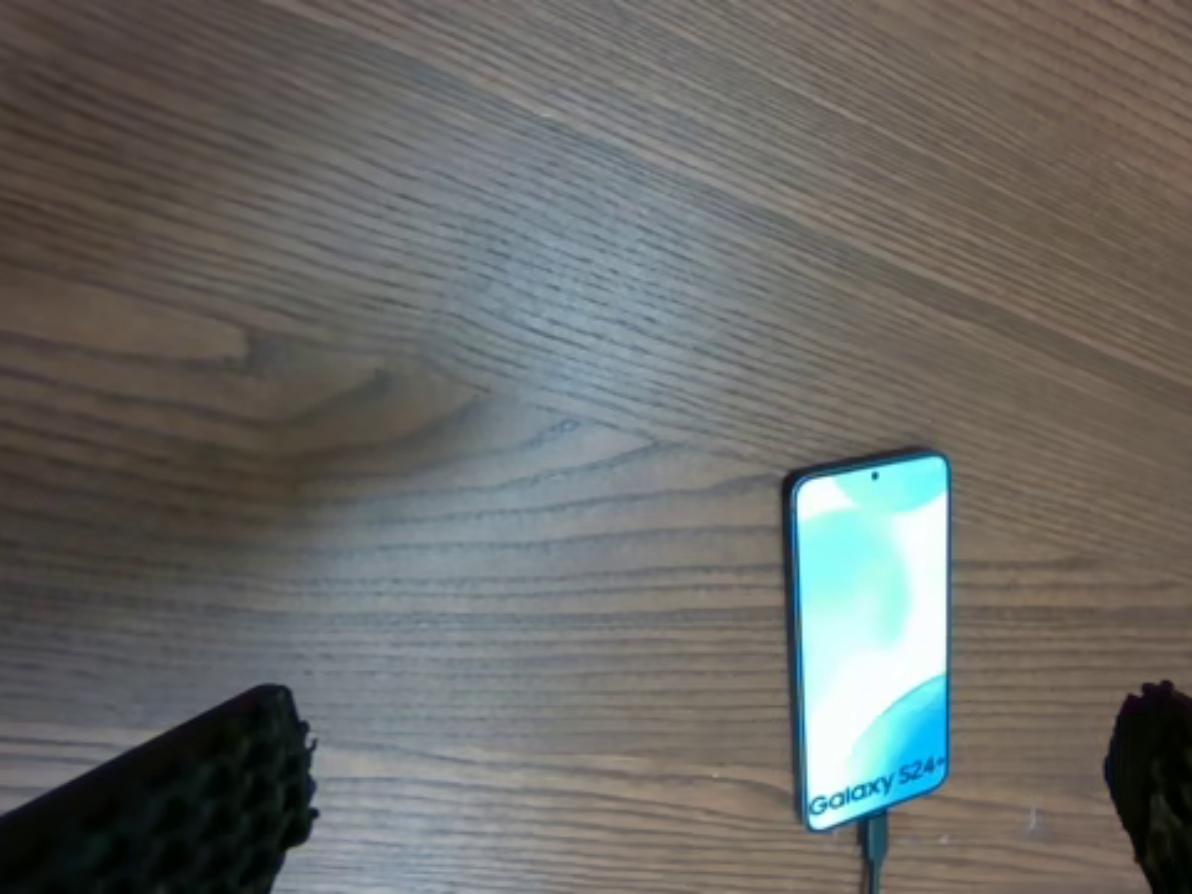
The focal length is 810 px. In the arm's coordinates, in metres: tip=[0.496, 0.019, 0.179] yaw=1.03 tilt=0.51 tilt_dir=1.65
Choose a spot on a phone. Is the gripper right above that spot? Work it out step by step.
Phone: at (867, 505)
Where the gripper would land: (454, 463)
Gap right in the picture ≈ 0.155 m
Gap up in the picture ≈ -0.026 m
Picture right, in the arm's axes = (cos(yaw), sin(yaw)) = (cos(1.03), sin(1.03)) = (0.515, 0.857)
Picture up, in the arm's axes = (-sin(yaw), cos(yaw)) = (-0.857, 0.515)
Move = gap right * picture right + gap up * picture up = 0.155 * (0.515, 0.857) + (-0.026) * (-0.857, 0.515) = (0.102, 0.119) m
Goal = tip + move = (0.496, 0.019) + (0.102, 0.119) = (0.598, 0.138) m
Length of the move = sqrt(0.102^2 + 0.119^2) = 0.157 m
Lined up (within 0.02 m)? 0.157 >= 0.02, so no
